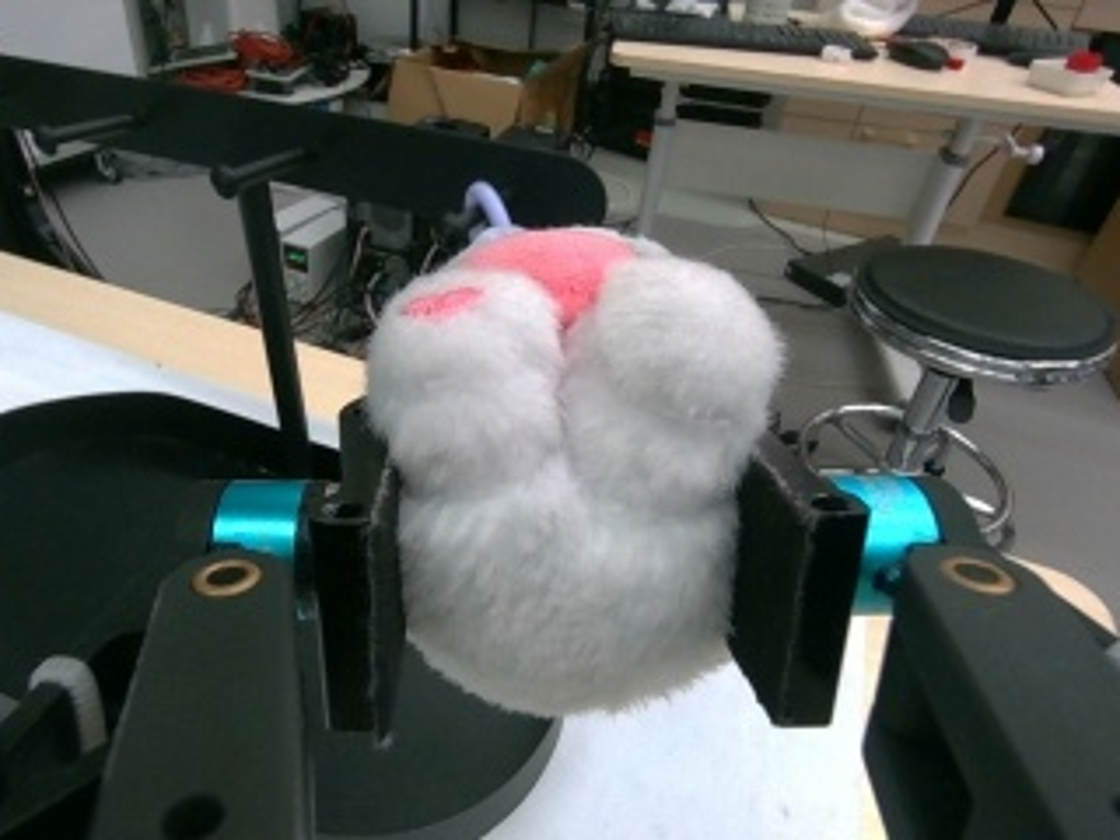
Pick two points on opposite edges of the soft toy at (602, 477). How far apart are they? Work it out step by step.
True size ≈ 3.9 cm
Endpoints: (381, 436), (732, 502)
Size in the image = √((732 − 381)² + (502 − 436)²) = 357 px
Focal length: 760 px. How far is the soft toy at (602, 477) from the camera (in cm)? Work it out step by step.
Depth = focal length × true size / size in the image = 760 × 3.9 / 357 = 8.3 cm
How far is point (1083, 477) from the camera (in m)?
1.43
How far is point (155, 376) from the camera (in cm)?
44.3
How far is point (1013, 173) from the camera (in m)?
2.00
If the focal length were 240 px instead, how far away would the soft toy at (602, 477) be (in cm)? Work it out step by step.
Depth = focal length × true size / size in the image = 240 × 3.9 / 357 = 2.6 cm
